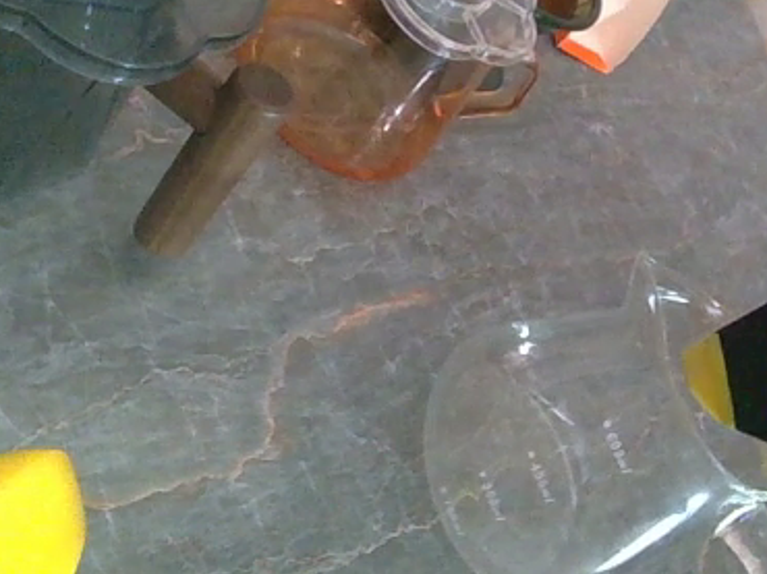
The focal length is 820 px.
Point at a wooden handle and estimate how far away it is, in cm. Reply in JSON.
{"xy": [256, 100], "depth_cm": 22.5}
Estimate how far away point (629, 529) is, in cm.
37.9
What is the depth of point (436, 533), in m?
0.31
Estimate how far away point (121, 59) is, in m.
0.19
